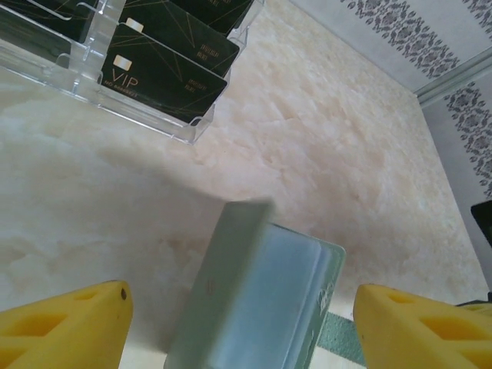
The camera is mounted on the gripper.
**Of two statements, 'the black VIP card at 142,69 is left of the centre' and 'the black VIP card at 142,69 is right of the centre', which is true, the second or the first?**
the first

**Which side of the black credit card at 18,31, left or right in the camera view, faces away from the black VIP card at 142,69?**
left

**Suppose the picture is rotated 270 degrees counterclockwise. Is the dark card at 72,23 then in the bottom or top half?**
top

